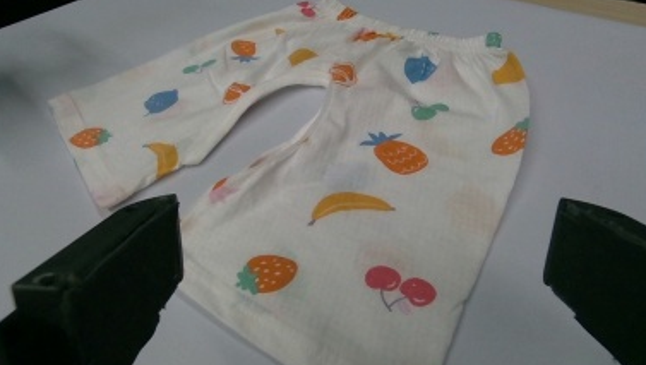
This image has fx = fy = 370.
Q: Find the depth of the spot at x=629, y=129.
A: about 9.0 inches
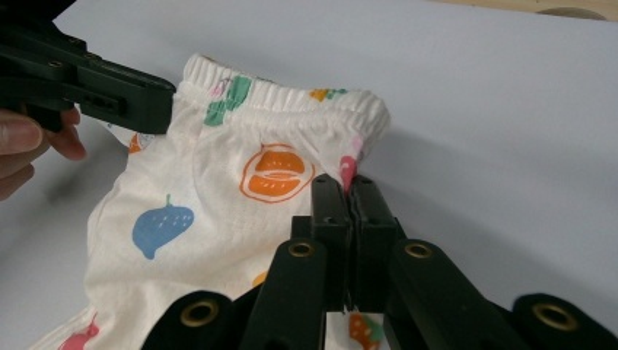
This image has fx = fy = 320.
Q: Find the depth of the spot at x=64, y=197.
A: about 8.9 inches
